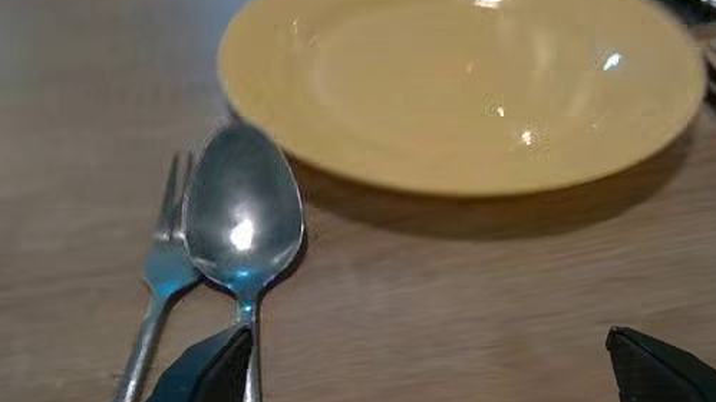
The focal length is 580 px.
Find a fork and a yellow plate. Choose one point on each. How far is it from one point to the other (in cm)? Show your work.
Fork: pixel (170, 273), depth ~ 16.4 cm
Yellow plate: pixel (396, 104), depth ~ 21.4 cm
Difference in the image plane ~ 9.1 cm
Depth difference = 21.4 - 16.4 = 5.0 cm
Total distance = sqrt(difference in the image plane**2 + depth difference**2) = sqrt(9.1**2 + 5.0**2) = 10.4 cm
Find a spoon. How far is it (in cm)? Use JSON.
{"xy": [243, 204], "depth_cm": 17.3}
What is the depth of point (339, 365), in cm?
14.6
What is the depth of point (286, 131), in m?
0.194
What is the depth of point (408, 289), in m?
0.162
